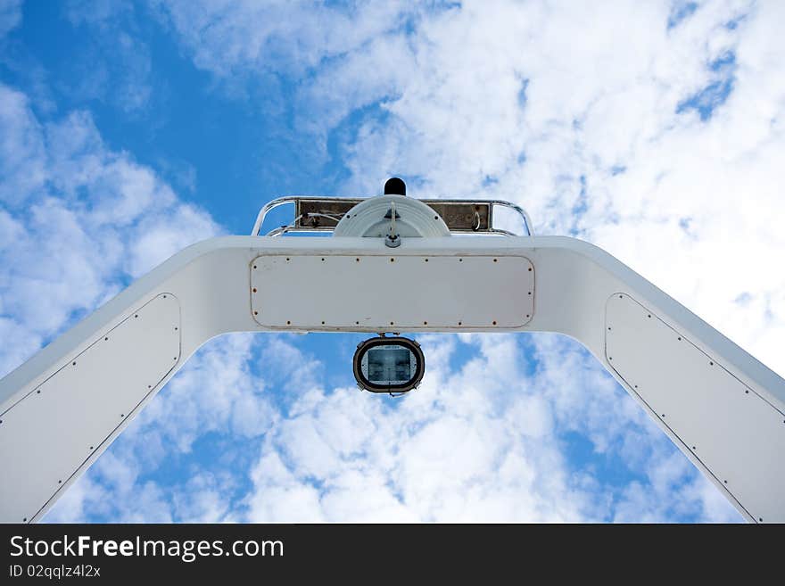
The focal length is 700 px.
> how far the spotlight lens at (389,365) from the white metal panel at (392,292)
0.40 m.
> how far the point at (521,300) from the point at (544,254)
0.28 m.
> how far the point at (426,256) from the point at (386,299)
0.31 m.
> If I'm looking through this camera, how far away is the white metal panel at (392,292)?
3.59 m.
> What's the z-distance of the spotlight lens from the camera?
3.69 m.
> Is the separation between the point at (521,300) and the camera under 2.4 m? Return a boolean.
False
